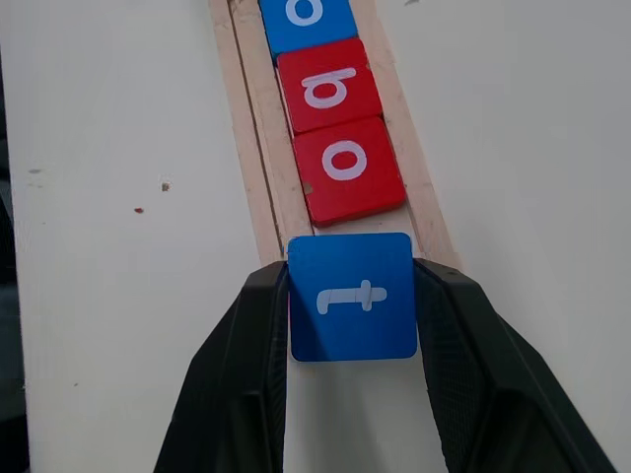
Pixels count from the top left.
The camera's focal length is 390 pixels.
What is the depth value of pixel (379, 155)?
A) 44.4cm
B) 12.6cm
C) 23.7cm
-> B
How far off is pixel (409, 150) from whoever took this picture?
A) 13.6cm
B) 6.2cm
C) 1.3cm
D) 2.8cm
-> A
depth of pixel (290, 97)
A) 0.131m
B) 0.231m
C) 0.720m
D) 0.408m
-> A
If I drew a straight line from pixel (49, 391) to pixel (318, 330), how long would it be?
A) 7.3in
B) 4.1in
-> B
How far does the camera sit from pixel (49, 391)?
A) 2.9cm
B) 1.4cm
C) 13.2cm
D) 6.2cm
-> C
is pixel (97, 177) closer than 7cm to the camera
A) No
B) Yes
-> A
